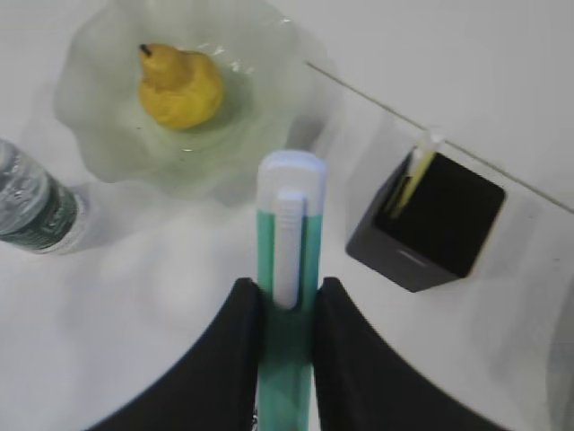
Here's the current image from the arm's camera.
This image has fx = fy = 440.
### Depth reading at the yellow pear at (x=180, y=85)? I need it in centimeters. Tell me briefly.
About 37.1 cm.

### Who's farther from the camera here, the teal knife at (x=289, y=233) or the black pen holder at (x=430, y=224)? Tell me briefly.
The black pen holder, it's more distant.

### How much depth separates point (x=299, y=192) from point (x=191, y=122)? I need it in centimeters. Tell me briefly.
About 29.5 cm.

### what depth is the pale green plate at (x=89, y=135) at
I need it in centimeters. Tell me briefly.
Close to 38.1 cm.

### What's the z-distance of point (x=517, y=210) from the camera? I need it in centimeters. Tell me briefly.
41.9 cm, roughly.

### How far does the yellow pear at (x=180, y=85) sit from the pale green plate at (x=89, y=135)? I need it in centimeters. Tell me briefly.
Estimated: 9.1 cm.

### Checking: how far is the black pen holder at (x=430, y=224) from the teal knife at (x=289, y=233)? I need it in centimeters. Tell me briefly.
24.4 cm

